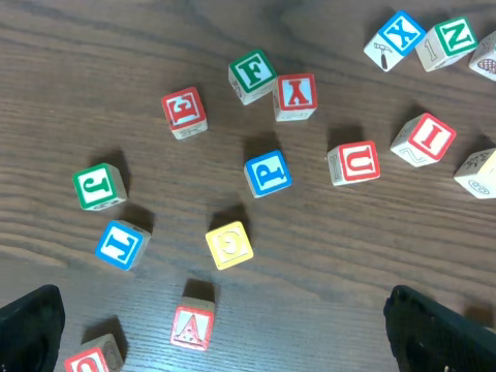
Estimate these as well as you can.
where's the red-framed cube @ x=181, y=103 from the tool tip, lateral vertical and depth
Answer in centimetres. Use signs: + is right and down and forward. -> [-3.2, -1.3, +20.3]
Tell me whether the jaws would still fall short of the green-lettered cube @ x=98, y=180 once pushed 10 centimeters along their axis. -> Yes
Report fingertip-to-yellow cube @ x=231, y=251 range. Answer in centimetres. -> 16.7
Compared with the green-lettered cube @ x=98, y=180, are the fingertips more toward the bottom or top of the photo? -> Bottom
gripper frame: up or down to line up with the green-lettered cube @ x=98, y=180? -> down
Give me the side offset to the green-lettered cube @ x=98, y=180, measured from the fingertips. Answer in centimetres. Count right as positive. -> -9.7
